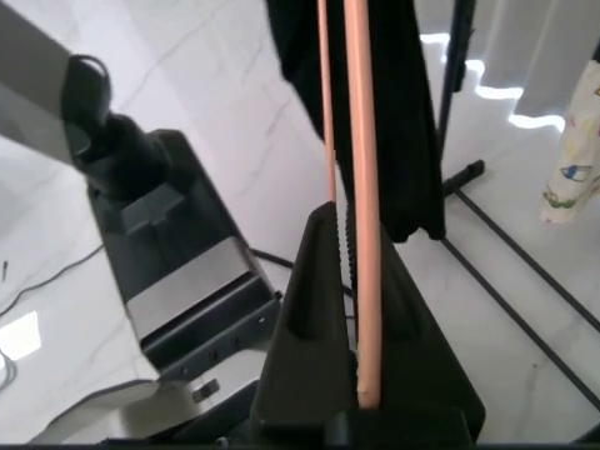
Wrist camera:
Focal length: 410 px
### Which is at a greater distance from the camera, the spot at pixel <465, 351> or the spot at pixel <520, 79>?
the spot at pixel <520, 79>

### Depth estimate for the spot at pixel <126, 283>, please.
462 mm

### Identify the one closer to the camera: the spot at pixel <125, 395> or the spot at pixel <49, 289>.
the spot at pixel <125, 395>

